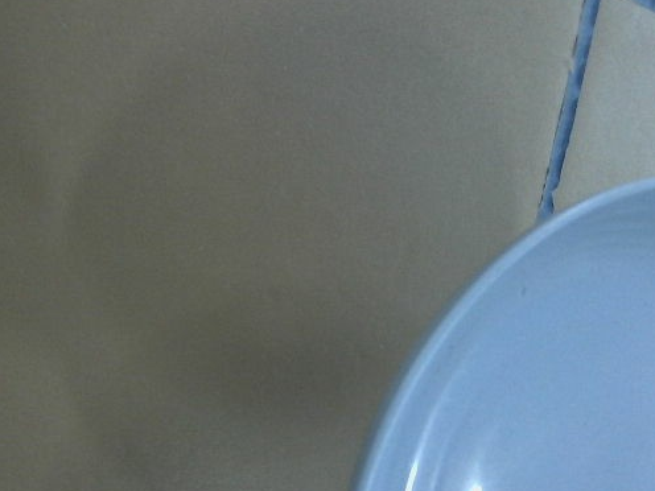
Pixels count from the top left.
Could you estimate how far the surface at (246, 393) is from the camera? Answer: approx. 9.2 inches
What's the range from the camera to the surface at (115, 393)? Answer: approx. 8.2 inches
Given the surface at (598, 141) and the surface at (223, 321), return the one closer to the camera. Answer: the surface at (223, 321)
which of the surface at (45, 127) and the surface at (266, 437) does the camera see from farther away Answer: the surface at (266, 437)
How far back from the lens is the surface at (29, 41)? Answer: approx. 7.1 inches
